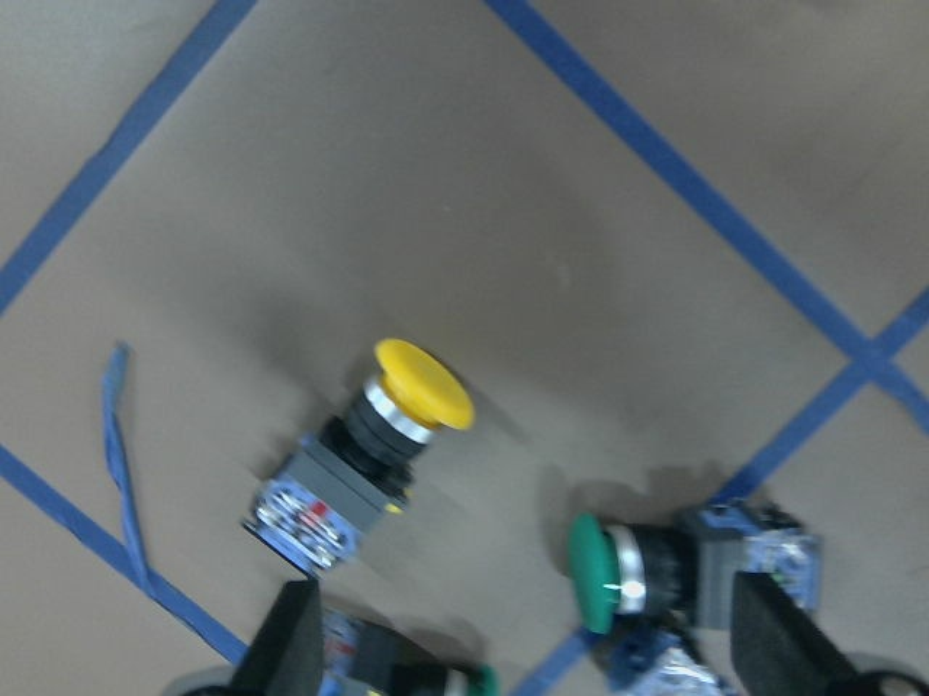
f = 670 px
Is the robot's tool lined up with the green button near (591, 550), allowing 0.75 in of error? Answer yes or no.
no
